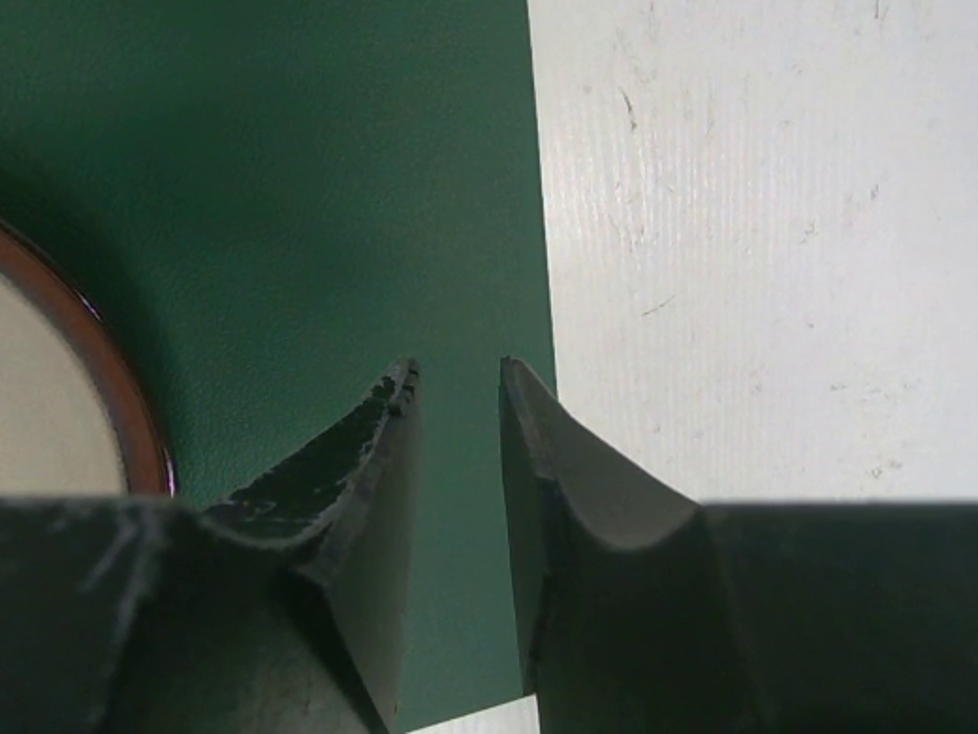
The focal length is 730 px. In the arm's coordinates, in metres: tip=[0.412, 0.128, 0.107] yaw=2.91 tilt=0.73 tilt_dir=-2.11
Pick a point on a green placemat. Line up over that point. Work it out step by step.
Green placemat: pixel (224, 64)
Spot straight below the gripper: (392, 294)
Offset right in the picture ≈ -0.046 m
Offset up in the picture ≈ 0.067 m
Picture right, in the arm's axes = (cos(yaw), sin(yaw)) = (cos(2.91), sin(2.91)) = (-0.973, 0.230)
Picture up, in the arm's axes = (-sin(yaw), cos(yaw)) = (-0.230, -0.973)
Move = offset right * picture right + offset up * picture up = -0.046 * (-0.973, 0.230) + 0.067 * (-0.230, -0.973) = (0.029, -0.076) m
Goal = tip + move = (0.412, 0.128) + (0.029, -0.076) = (0.441, 0.052) m
Distance to move = sqrt(0.029^2 + (-0.076)^2) = 0.081 m
Lined up already (within 0.02 m)? 0.081 >= 0.02, so no
